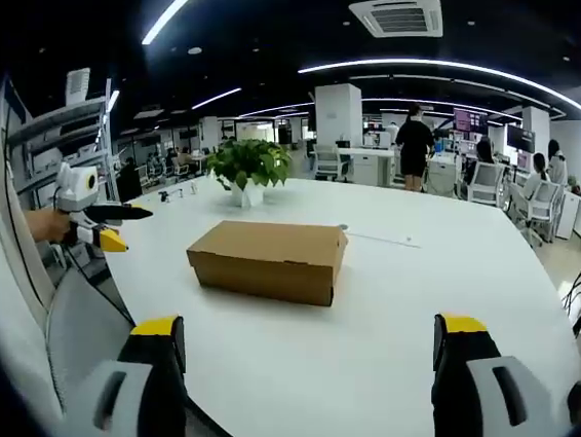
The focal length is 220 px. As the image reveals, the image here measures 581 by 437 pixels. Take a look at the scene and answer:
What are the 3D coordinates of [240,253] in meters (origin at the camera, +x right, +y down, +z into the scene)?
(-0.092, 0.063, 0.386)

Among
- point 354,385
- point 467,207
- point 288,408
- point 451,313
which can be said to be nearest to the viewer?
point 288,408

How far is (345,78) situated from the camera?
4.677 metres

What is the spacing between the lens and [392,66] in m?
3.524

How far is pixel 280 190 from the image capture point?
1.167m

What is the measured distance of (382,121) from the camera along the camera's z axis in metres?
5.640

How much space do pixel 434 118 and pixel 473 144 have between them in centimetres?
377.6

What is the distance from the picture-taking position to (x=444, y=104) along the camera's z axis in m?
4.460

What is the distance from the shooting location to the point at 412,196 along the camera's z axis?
0.924 metres

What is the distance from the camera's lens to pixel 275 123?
5894 millimetres

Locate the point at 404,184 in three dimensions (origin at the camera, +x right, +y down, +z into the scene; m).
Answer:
(1.649, -0.504, 2.801)

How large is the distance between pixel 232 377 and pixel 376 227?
0.577m

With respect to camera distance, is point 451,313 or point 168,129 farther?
point 168,129

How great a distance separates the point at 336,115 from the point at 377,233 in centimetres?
551.0

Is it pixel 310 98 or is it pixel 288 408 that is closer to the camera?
pixel 288 408

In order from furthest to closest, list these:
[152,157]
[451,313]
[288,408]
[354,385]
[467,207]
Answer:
1. [152,157]
2. [467,207]
3. [451,313]
4. [354,385]
5. [288,408]

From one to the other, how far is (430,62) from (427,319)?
437.9 cm

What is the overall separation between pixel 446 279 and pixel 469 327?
0.401 meters

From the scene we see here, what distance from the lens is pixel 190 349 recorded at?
0.910ft

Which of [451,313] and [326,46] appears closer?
[451,313]

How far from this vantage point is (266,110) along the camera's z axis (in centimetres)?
577.0

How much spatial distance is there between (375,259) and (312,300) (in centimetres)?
20.7

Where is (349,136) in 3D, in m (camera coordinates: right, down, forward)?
(1.525, -2.180, 5.270)
